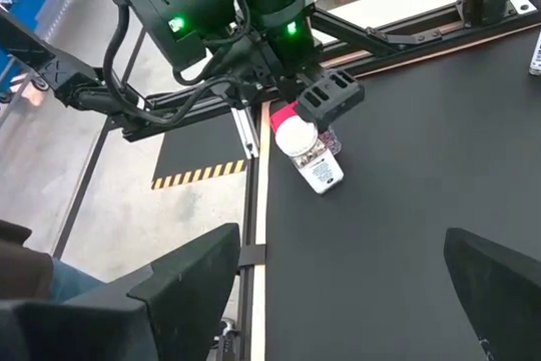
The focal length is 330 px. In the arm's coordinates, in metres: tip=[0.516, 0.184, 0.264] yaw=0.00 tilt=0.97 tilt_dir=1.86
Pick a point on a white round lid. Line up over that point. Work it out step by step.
White round lid: pixel (297, 133)
Where the gripper would land: (431, 331)
Error right in the picture ≈ -0.095 m
Error up in the picture ≈ 0.186 m
Picture right, in the arm's axes = (cos(yaw), sin(yaw)) = (cos(0.00), sin(0.00)) = (1.000, 0.000)
Picture up, in the arm's axes = (-sin(yaw), cos(yaw)) = (0.000, 1.000)
Move = error right × picture right + error up × picture up = -0.095 × (1.000, 0.000) + 0.186 × (0.000, 1.000) = (-0.095, 0.186) m
Target = tip + move = (0.516, 0.184) + (-0.095, 0.186) = (0.421, 0.370) m
Length of the move = √((-0.095)² + 0.186²) = 0.209 m
Lined up before the move (within 0.02 m)? 0.209 ≥ 0.02, so no
